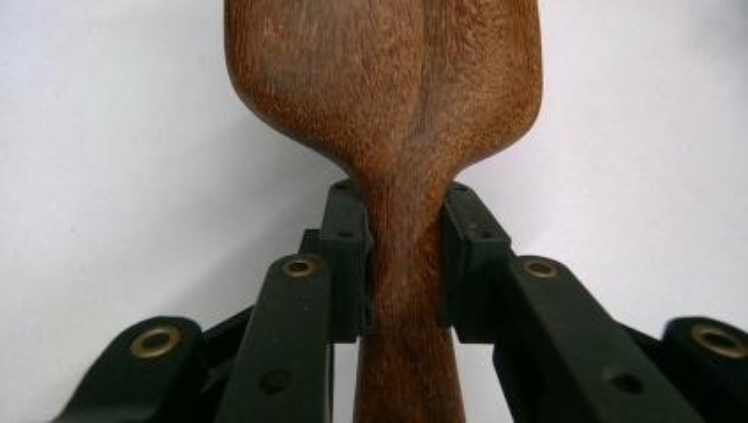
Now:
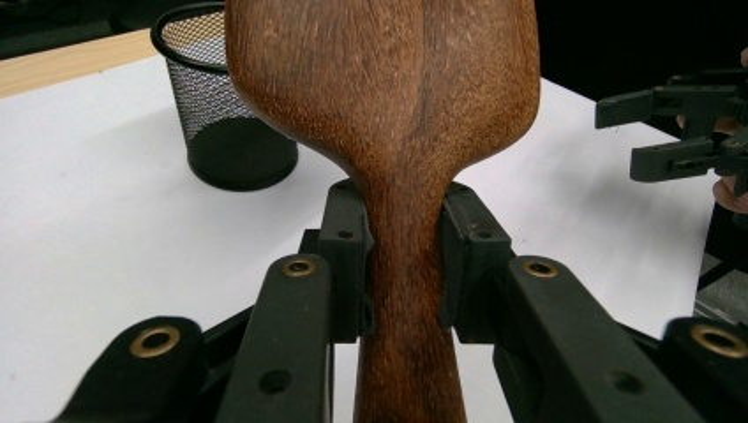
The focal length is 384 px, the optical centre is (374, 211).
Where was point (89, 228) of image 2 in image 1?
out of view
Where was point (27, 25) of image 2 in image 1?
out of view
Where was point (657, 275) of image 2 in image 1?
out of view
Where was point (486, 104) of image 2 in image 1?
moved
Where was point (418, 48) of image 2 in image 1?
moved
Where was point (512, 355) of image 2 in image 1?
on the gripper
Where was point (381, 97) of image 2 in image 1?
moved
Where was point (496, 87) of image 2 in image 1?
moved
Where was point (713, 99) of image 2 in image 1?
out of view
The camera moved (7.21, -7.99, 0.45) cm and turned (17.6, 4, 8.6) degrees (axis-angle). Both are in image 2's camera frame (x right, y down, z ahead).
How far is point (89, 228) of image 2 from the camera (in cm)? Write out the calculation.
Same point in image 1: out of view, so can't triangulate
Depth ≈ 23.7 cm
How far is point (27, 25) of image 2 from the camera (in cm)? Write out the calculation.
Same point in image 1: out of view, so can't triangulate
Depth ≈ 143.3 cm
